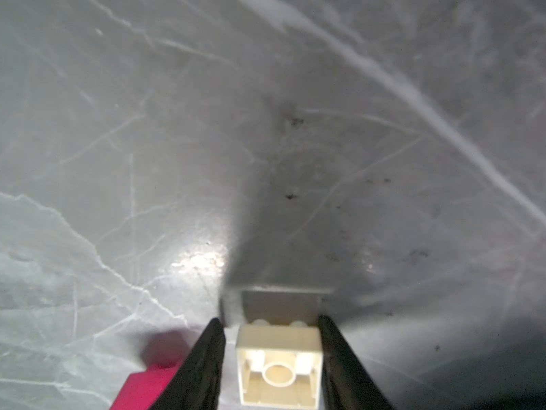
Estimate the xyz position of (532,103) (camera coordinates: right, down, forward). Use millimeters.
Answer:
(71, -26, 64)

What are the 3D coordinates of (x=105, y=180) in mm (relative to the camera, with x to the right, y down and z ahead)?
(-58, -8, 78)

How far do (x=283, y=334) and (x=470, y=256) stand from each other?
0.072 meters

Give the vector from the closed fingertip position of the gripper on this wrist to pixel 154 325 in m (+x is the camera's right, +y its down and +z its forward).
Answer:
(-0.050, 0.003, 0.008)

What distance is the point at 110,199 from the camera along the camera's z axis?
0.081 metres

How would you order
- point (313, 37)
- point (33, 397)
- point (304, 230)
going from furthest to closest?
point (33, 397) → point (304, 230) → point (313, 37)

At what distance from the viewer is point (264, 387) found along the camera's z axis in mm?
94

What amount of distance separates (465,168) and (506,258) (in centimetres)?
3.8

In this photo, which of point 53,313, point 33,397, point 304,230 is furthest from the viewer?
point 33,397

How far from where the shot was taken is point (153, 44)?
62 millimetres

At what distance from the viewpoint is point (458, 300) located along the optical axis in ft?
0.295

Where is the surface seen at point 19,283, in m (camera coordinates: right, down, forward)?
(-0.110, 0.032, 0.099)

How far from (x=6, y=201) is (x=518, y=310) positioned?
0.197 metres

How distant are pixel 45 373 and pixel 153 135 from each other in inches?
5.59

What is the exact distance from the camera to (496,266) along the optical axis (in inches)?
3.29

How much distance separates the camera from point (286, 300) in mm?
94

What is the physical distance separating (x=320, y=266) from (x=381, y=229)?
2.5 cm

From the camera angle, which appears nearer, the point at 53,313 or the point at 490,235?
the point at 490,235

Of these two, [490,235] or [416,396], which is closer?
[490,235]

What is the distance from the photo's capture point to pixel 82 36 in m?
0.062

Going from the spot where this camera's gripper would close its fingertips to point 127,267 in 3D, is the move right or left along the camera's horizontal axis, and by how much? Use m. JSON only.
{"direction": "left", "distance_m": 0.056}

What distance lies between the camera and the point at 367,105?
66 mm

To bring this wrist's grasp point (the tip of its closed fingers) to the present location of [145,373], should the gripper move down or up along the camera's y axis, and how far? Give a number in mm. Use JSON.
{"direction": "down", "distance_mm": 25}

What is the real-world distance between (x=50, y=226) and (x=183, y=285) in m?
0.055

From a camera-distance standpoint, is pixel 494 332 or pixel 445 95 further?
pixel 494 332

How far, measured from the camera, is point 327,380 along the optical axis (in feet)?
0.276

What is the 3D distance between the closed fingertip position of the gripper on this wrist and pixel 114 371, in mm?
87
